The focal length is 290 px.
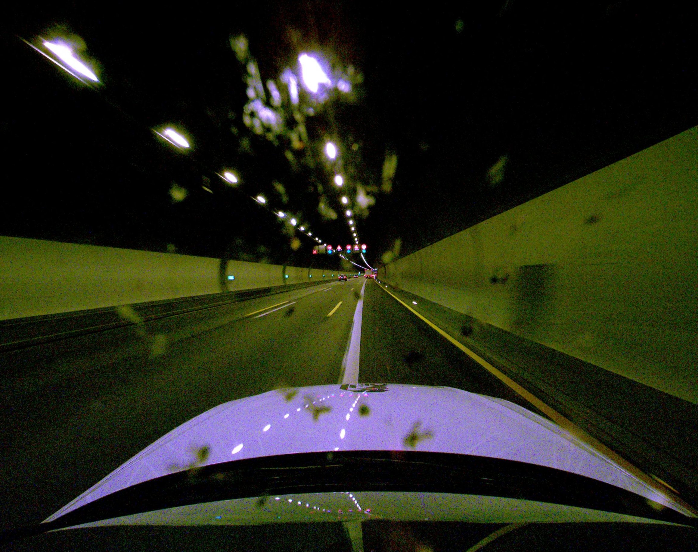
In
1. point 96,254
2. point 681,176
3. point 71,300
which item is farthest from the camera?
point 96,254

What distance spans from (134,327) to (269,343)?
516 centimetres

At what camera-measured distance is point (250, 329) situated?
8.14 meters

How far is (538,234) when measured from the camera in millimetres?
6049

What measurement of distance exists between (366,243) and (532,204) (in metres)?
44.9

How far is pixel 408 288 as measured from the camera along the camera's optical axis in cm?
2352

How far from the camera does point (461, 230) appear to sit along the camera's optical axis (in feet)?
34.3

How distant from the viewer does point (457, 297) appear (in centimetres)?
1123

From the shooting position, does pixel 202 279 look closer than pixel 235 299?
No

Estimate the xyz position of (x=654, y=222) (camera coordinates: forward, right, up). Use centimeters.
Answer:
(359, 393, 68)

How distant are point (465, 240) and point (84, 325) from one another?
11825mm

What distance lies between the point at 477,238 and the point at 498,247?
1421 mm

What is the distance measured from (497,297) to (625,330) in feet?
13.0

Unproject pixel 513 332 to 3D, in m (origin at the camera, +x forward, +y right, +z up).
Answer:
(6.60, 3.80, -1.28)

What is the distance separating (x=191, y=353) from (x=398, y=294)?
53.5 feet

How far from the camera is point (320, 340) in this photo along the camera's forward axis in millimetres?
6793

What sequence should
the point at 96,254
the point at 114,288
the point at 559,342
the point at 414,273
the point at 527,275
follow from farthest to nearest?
the point at 414,273, the point at 114,288, the point at 96,254, the point at 527,275, the point at 559,342

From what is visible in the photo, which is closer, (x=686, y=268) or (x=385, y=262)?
(x=686, y=268)

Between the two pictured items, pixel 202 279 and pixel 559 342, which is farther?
pixel 202 279

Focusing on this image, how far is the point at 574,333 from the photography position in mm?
4810

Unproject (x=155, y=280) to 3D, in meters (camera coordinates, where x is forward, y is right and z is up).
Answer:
(18.66, -11.97, -0.26)

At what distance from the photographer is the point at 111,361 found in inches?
208

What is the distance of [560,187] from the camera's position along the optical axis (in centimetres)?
513
